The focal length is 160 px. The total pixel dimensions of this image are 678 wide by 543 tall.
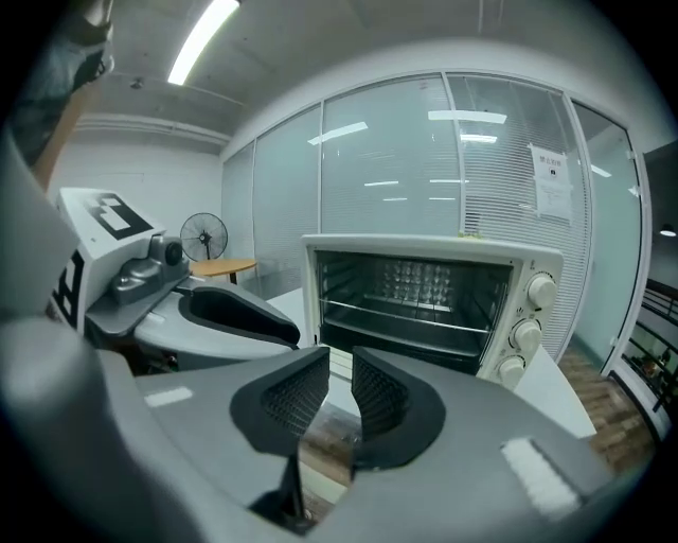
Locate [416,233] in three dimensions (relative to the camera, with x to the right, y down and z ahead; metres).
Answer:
(0.508, -0.242, 1.004)

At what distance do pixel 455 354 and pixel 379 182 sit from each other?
1135mm

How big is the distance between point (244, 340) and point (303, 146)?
69.98 inches

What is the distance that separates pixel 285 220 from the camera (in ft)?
5.220

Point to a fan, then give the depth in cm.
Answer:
[204,234], 210.4 cm

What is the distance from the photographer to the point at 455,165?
0.782m

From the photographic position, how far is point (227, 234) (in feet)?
7.831

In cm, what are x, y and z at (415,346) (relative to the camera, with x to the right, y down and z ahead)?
(13.0, 13.4, 25.0)

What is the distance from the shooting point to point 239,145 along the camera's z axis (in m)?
1.830

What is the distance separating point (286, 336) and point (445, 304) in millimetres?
447

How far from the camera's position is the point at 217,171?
221.1 cm

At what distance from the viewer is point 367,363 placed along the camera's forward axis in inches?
3.66

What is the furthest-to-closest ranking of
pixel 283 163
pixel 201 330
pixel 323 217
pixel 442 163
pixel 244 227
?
pixel 244 227
pixel 283 163
pixel 323 217
pixel 442 163
pixel 201 330

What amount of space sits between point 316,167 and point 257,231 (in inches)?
44.29

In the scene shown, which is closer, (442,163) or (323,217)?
(442,163)

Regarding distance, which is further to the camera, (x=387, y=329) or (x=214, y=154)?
(x=214, y=154)

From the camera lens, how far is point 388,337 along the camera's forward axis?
0.899 ft

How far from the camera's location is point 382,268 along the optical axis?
1.591 ft
